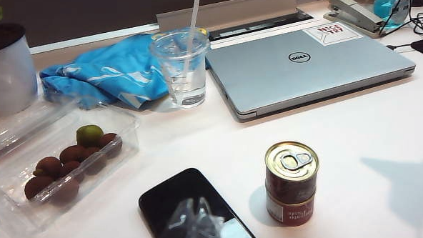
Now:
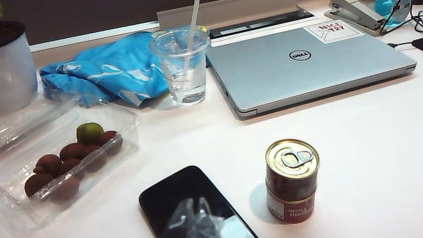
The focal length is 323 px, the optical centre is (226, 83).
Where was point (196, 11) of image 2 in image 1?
[195, 14]
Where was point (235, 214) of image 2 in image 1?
[235, 216]
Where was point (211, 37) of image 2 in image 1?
[210, 39]
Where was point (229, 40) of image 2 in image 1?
[228, 42]
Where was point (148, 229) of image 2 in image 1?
[147, 231]
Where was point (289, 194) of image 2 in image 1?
[288, 197]
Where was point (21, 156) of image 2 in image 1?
[21, 159]
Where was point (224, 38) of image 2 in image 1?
[224, 40]
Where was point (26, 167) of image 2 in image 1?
[26, 169]
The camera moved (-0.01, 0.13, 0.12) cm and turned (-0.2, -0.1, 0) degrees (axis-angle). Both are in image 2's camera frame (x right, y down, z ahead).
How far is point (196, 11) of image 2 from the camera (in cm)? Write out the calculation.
Match in image 1: (195, 14)
Lens distortion: small
Without the rotation = (195, 14) rotated by (0.2, 0.1, 0) degrees = (196, 13)
Parallax in y = 13 - 11 = 2 px, too small to triangulate
Estimated depth ≈ 51.1 cm
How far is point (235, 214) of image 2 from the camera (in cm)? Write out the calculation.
Match in image 1: (235, 216)
Lens distortion: small
Without the rotation = (235, 216) rotated by (0.2, 0.1, 0) degrees = (236, 215)
Parallax in x = 236 - 235 = 1 px, too small to triangulate
Estimated depth ≈ 34.7 cm
